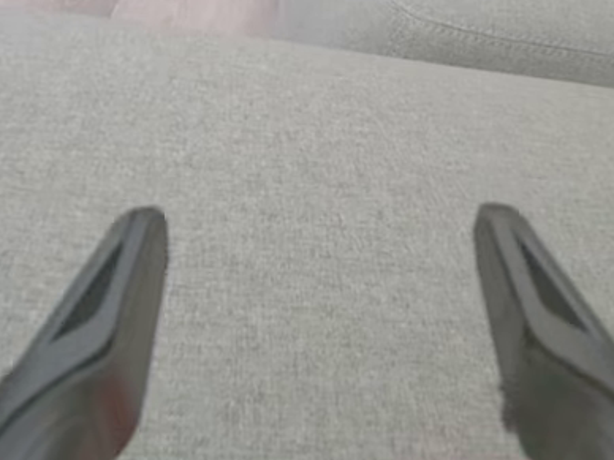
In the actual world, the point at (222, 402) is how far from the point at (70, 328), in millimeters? That's roughly 110 mm.
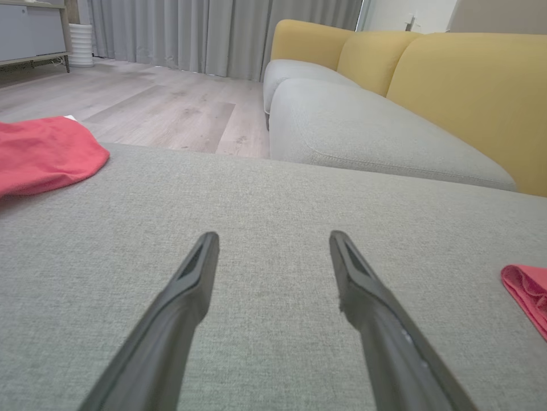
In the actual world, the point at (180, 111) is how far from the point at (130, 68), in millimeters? That's roughly 1529 mm.
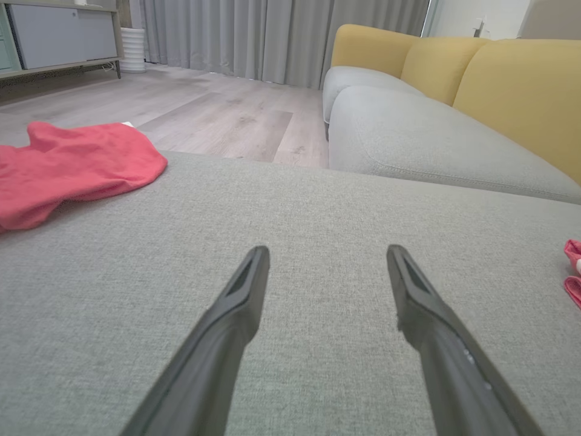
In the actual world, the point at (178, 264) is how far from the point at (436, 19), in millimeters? That's roughly 3418 mm.
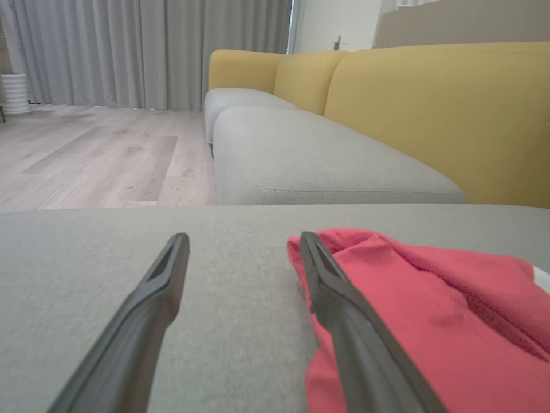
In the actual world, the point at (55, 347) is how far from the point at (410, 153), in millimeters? That's roughly 1029 mm.
